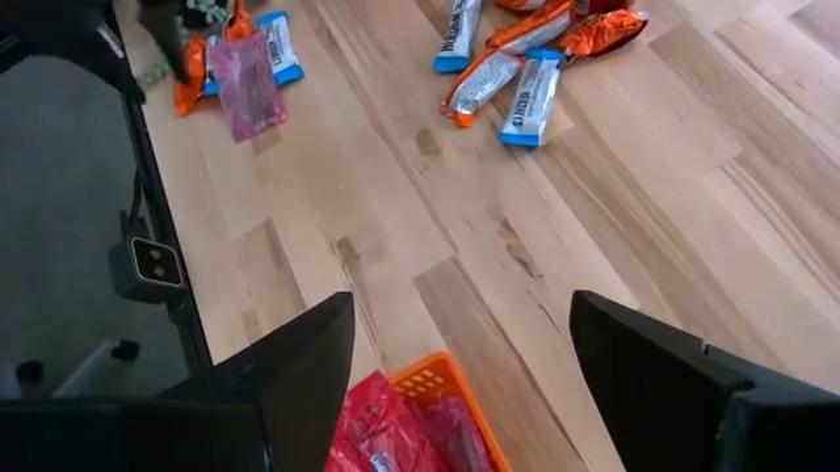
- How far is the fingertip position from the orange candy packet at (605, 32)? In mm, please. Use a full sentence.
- From the fingertips, the distance to the orange candy packet at (605, 32) comes to 325 mm.
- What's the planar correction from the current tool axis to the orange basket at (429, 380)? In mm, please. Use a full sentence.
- To center the orange basket at (429, 380) on the tool axis, the gripper moves 10 mm left and 125 mm down.
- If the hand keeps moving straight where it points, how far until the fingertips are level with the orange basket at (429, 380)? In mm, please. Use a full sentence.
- The gripper's remaining advance to be level with the orange basket at (429, 380) is 124 mm.
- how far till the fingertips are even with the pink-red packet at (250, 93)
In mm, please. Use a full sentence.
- Only counting the approach direction, the pink-red packet at (250, 93) is forward of the fingertip plane by 359 mm.
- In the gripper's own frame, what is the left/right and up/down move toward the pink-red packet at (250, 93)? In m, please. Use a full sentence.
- The sideways and vertical offset from the gripper's axis to the pink-red packet at (250, 93) is 0.193 m left and 0.040 m up.
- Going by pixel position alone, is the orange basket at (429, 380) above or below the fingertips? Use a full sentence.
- The orange basket at (429, 380) appears below the fingertips in the frame.
